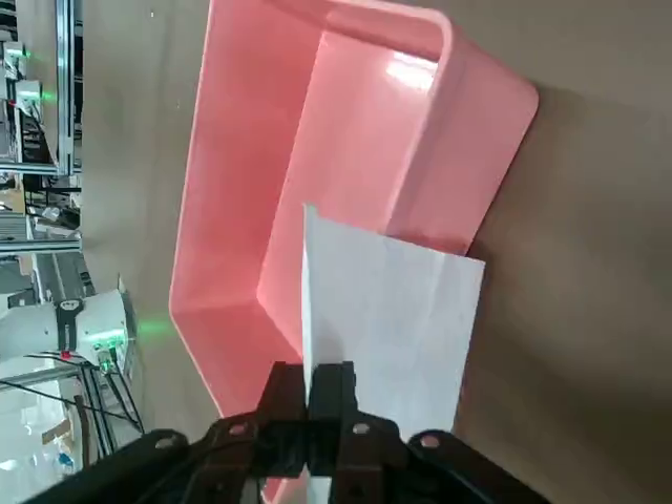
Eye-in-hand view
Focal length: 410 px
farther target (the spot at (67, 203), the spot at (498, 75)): spot at (67, 203)
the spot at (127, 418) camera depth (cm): 99.0
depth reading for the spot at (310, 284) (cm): 14.8
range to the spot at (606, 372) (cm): 20.9
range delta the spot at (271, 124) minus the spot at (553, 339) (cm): 15.5
